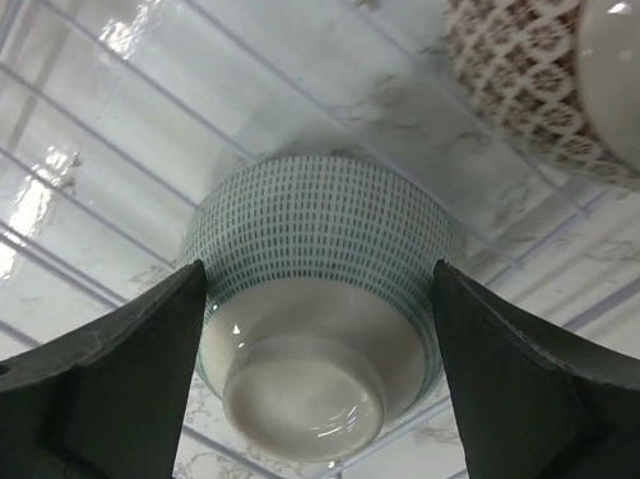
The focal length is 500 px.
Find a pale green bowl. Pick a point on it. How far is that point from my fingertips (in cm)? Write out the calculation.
Where the fingertips would meet: pixel (317, 278), depth ≈ 14.9 cm
Pale green bowl: pixel (320, 284), depth ≈ 14.2 cm
Forward = object depth − fingertip depth = 14.2 − 14.9 = -0.7 cm
Right of the fingertips ≈ 0.1 cm
Down from the fingertips ≈ 0.1 cm
Total distance = √(forward² + right² + down²) = √((-0.7)² + 0.1² + 0.1²) = 0.7 cm
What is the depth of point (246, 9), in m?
0.171
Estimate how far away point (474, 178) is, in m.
0.191
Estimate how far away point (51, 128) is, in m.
0.204
